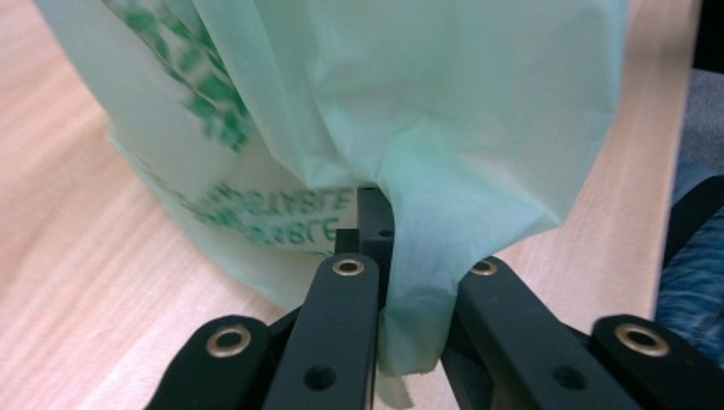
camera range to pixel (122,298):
157 mm
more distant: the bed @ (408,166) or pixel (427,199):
not visible
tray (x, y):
not in this picture
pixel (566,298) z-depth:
161 mm
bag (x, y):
(265,219)
